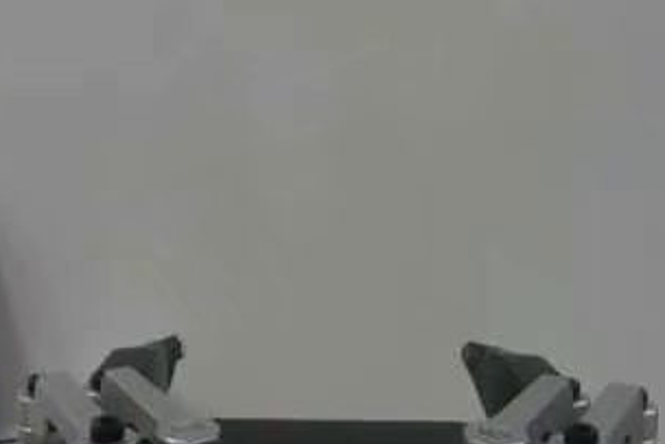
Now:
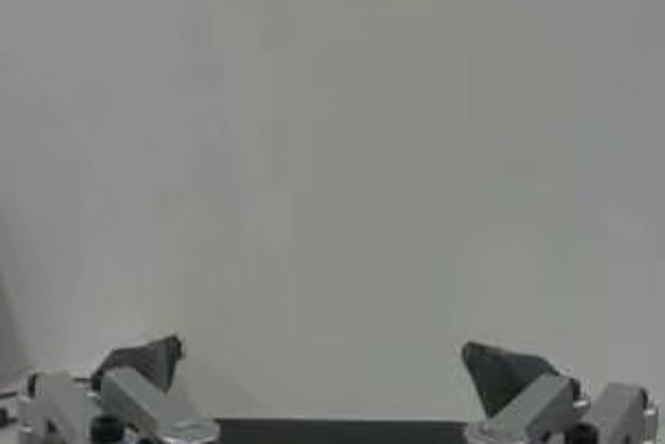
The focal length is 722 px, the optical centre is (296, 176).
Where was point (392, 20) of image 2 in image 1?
[414, 73]
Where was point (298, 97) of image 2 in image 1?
[319, 146]
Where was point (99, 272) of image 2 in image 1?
[114, 314]
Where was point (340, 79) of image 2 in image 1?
[361, 130]
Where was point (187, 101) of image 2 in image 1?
[207, 147]
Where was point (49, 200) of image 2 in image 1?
[66, 240]
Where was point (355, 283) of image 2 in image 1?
[371, 334]
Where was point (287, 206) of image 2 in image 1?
[305, 254]
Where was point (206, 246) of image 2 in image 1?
[222, 291]
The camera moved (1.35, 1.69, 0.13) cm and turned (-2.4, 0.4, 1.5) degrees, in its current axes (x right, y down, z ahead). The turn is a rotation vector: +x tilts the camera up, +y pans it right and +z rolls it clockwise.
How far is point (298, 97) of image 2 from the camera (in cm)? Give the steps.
In image 1: (319, 146)
Lens distortion: small
With the camera's turn undone = (319, 146) rotated by (2.4, -0.4, -1.5) degrees = (313, 115)
Disparity in y = 115 − 97 = 18 px
Pixels from centre = 115 − 176 = -61 px
Depth = (focal length × move down − pixels from centre × move ahead) ÷ disparity = (722 × 1.69 − (-61) × 0.13) ÷ 18 = (1220.18 − (-7.93)) ÷ 18 = 1228.11 ÷ 18 = 68.2 cm
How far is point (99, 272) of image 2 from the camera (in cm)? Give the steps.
In image 1: (114, 314)
Lens distortion: small
With the camera's turn undone = (114, 314) rotated by (2.4, -0.4, -1.5) degrees = (113, 288)
Disparity in y = 288 − 272 = 16 px
Pixels from centre = 288 − 176 = 112 px
Depth = (focal length × move down − pixels from centre × move ahead) ÷ disparity = (722 × 1.69 − 112 × 0.13) ÷ 16 = (1220.18 − 14.56) ÷ 16 = 1205.62 ÷ 16 = 75.4 cm
